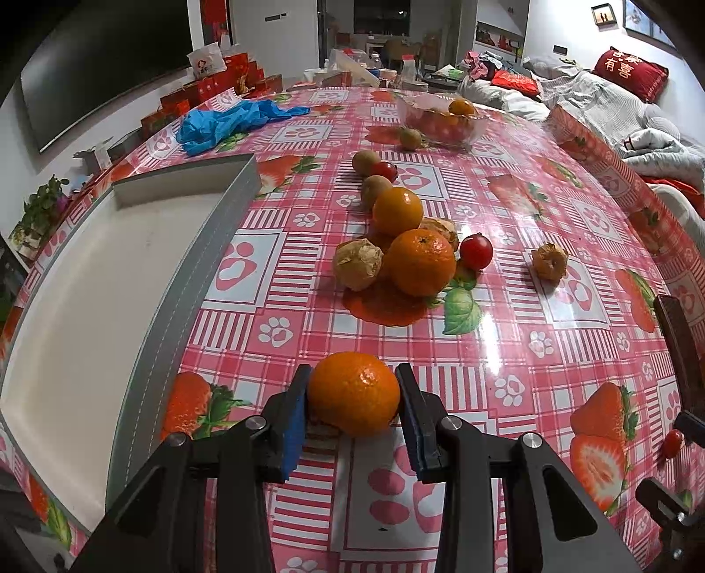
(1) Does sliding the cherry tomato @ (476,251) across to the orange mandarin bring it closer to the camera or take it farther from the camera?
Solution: Closer.
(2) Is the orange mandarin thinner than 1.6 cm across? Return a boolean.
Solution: False
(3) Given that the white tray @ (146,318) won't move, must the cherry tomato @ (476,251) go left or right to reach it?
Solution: Left.
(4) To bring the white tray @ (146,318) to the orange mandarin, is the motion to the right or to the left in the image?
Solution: Right.
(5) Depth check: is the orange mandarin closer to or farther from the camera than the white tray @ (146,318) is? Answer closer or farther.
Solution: Closer.
